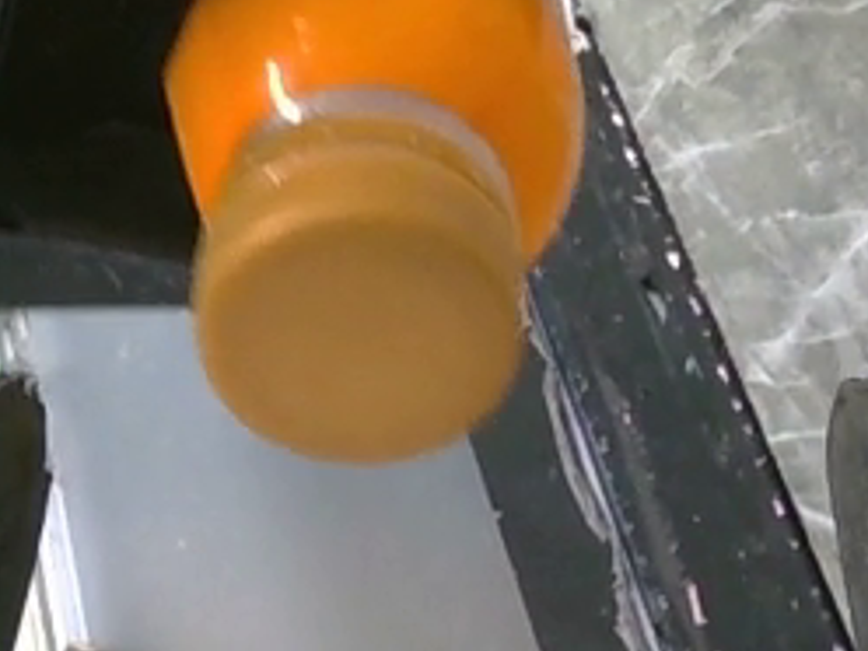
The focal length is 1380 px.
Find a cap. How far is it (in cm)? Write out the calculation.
Position in the image: (362, 271)
Endpoints: (358, 120), (358, 463)
Apparent size = 463 − 120 = 343 px
True size ≈ 4.2 cm
Distance from the camera = focal length × true size / apparent size = 1380 × 4.2 / 343 = 16.9 cm
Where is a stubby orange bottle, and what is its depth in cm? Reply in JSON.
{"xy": [369, 78], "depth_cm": 18.1}
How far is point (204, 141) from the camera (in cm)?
19.4
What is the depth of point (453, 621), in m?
0.490
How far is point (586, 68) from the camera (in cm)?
45.0
